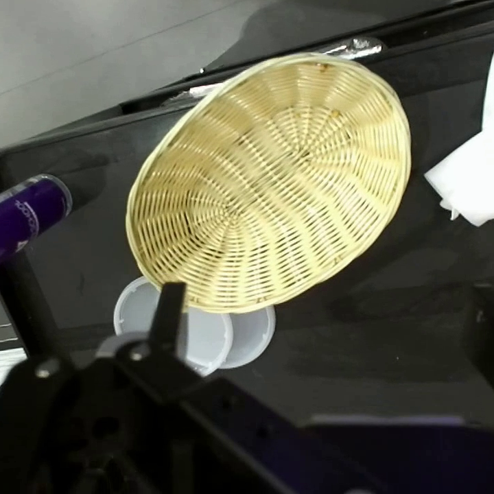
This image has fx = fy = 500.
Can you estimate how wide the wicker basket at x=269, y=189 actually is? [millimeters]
164
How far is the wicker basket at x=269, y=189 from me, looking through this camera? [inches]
16.8
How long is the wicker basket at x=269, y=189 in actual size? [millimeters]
239
